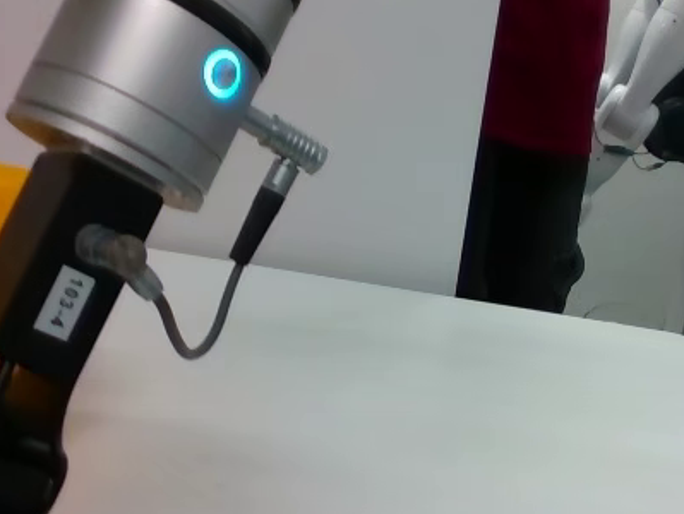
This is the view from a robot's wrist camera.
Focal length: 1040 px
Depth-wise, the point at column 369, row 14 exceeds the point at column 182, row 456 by 0.310 m.
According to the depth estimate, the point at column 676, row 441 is 0.587 m from the camera.
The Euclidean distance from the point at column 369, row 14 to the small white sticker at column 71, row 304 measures 0.581 m.
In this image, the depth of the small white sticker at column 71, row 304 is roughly 0.273 m.
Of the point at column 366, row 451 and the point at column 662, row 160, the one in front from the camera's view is the point at column 366, row 451.
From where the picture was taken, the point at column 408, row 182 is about 0.839 m away.
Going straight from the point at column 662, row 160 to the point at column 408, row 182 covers 1.467 m.
